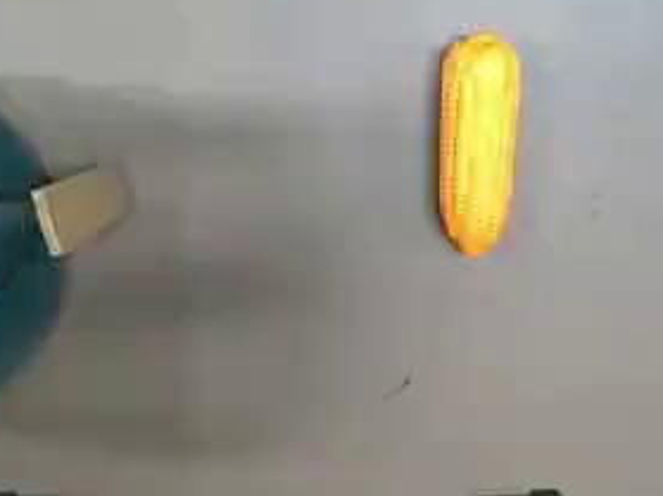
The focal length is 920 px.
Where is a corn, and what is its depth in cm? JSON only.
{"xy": [481, 65], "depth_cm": 53.1}
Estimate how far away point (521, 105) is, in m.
0.58
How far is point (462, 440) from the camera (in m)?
0.62
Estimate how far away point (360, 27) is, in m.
0.57
